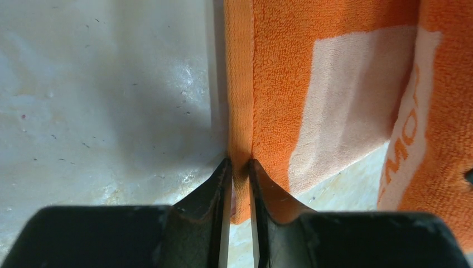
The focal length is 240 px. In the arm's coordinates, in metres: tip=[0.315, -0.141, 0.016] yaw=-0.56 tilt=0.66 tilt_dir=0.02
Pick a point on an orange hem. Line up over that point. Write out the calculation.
Orange hem: at (239, 162)
Going straight down, the gripper lands at: (240, 165)
Gap right in the picture ≈ -0.002 m
Gap up in the picture ≈ 0.003 m
Picture right, in the arm's axes = (cos(yaw), sin(yaw)) = (cos(-0.56), sin(-0.56)) = (0.847, -0.531)
Picture up, in the arm's axes = (-sin(yaw), cos(yaw)) = (0.531, 0.847)
Move = gap right * picture right + gap up * picture up = -0.002 * (0.847, -0.531) + 0.003 * (0.531, 0.847) = (0.000, 0.004) m
New position = tip + move = (0.315, -0.141) + (0.000, 0.004) = (0.315, -0.137) m
Length of the move = sqrt(0.000^2 + 0.004^2) = 0.004 m
Lined up already (within 0.02 m)? 0.004 < 0.02, so yes
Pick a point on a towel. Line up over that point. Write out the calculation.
Towel: at (279, 84)
Going straight down, the gripper lands at: (240, 165)
Gap right in the picture ≈ 0.025 m
Gap up in the picture ≈ 0.047 m
Picture right, in the arm's axes = (cos(yaw), sin(yaw)) = (cos(-0.56), sin(-0.56)) = (0.847, -0.531)
Picture up, in the arm's axes = (-sin(yaw), cos(yaw)) = (0.531, 0.847)
Move = gap right * picture right + gap up * picture up = 0.025 * (0.847, -0.531) + 0.047 * (0.531, 0.847) = (0.046, 0.027) m
New position = tip + move = (0.315, -0.141) + (0.046, 0.027) = (0.361, -0.114) m
Length of the move = sqrt(0.046^2 + 0.027^2) = 0.053 m
Lined up already (within 0.02 m)? 0.053 >= 0.02, so no
